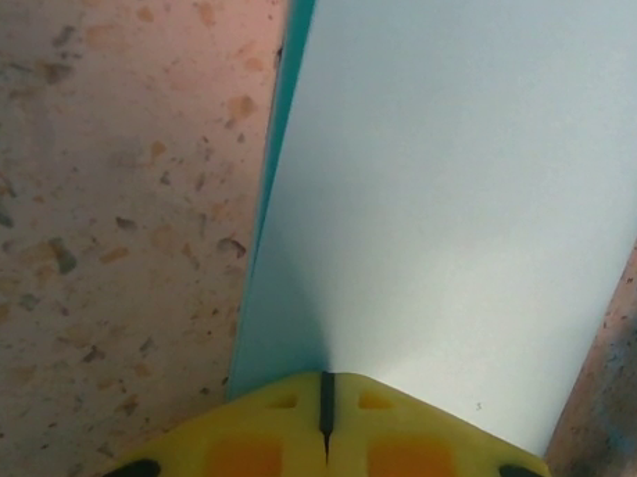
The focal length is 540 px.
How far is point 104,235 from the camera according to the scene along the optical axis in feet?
0.216

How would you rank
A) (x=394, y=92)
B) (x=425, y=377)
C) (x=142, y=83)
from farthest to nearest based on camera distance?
(x=425, y=377), (x=394, y=92), (x=142, y=83)

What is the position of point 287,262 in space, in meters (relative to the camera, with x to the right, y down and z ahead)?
(-0.005, 0.004, 0.082)

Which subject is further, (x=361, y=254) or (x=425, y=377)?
(x=425, y=377)

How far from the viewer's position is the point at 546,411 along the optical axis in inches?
5.78

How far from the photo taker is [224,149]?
2.76 inches

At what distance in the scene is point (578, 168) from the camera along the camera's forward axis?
0.115 metres

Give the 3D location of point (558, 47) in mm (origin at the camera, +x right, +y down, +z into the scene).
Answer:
(45, -36, 99)

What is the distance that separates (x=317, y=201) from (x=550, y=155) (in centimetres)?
5.6

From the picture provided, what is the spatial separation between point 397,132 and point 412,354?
0.045m

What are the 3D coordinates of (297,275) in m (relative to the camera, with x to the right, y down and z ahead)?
(-0.003, 0.006, 0.084)

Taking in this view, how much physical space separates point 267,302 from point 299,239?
0.011 m

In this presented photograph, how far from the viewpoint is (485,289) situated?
0.366ft

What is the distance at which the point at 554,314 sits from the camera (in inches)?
5.16

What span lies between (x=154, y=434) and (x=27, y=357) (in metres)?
0.023

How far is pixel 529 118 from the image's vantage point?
0.101 meters

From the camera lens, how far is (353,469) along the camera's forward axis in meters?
0.063

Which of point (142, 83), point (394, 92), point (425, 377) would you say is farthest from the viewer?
point (425, 377)

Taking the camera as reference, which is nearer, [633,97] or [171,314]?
[171,314]

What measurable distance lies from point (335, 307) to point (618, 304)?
10.0 centimetres

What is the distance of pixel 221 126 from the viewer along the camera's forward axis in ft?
0.226

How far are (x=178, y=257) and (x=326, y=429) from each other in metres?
0.030
